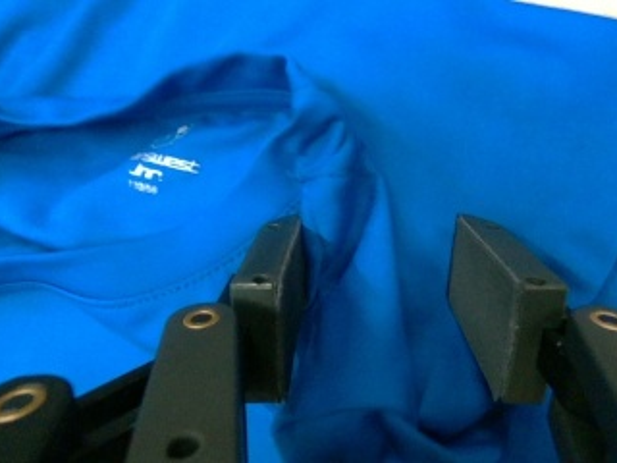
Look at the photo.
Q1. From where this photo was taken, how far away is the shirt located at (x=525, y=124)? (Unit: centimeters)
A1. 9.8

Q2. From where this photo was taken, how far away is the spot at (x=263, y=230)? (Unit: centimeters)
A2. 9.7

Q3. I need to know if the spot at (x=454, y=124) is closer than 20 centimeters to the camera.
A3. yes

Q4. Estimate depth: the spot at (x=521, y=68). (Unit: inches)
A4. 4.0

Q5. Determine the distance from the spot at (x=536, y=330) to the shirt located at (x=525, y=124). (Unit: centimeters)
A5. 5.3

